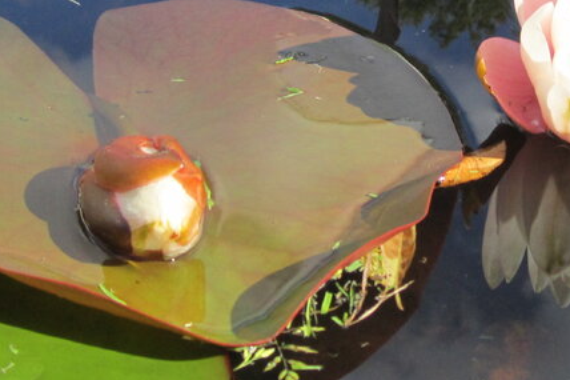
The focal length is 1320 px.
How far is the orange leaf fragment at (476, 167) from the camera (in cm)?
49.4
